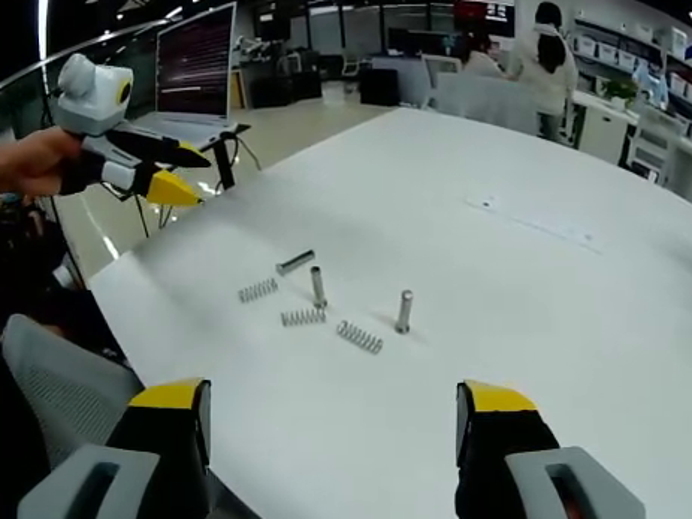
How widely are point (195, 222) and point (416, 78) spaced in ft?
14.42

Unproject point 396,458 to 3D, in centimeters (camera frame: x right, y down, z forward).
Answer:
(4.7, 17.6, 23.8)

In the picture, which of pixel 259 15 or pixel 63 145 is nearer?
pixel 63 145

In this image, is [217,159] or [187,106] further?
[217,159]

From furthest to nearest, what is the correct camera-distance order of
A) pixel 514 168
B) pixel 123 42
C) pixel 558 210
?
pixel 123 42
pixel 514 168
pixel 558 210

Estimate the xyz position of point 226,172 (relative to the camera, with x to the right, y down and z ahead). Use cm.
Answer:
(-31.3, -22.8, 76.9)

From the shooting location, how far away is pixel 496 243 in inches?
18.21

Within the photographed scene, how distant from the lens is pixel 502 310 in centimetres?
36.1

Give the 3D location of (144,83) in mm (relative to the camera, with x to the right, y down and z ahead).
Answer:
(-3529, -3117, 4113)

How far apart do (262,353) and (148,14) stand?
21.583 feet

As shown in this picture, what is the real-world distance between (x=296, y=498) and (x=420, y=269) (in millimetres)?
319

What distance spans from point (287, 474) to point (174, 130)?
652mm

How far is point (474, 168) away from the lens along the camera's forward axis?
0.68 m

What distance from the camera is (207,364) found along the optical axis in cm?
32.0

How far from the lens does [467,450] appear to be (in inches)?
2.98

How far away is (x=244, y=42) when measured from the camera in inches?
166.29

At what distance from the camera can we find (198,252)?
481 millimetres

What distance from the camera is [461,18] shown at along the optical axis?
2401mm

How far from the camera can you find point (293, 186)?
64.1 centimetres

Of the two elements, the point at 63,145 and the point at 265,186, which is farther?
the point at 265,186

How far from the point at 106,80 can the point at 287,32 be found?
569.1 centimetres

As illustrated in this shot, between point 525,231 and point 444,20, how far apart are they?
17.528 ft

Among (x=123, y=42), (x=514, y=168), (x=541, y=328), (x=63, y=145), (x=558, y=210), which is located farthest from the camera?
(x=123, y=42)
